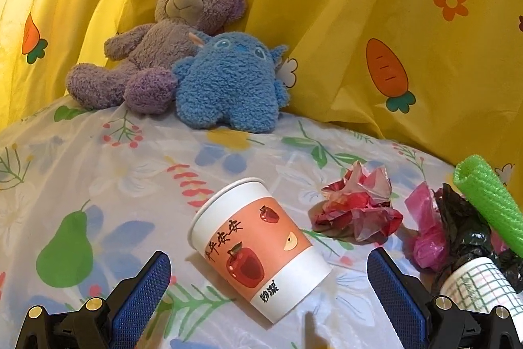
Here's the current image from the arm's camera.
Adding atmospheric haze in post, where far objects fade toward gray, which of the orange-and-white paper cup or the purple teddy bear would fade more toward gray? the purple teddy bear
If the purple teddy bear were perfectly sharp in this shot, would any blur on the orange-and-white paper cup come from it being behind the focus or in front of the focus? in front of the focus
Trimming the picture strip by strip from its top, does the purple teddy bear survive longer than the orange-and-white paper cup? no
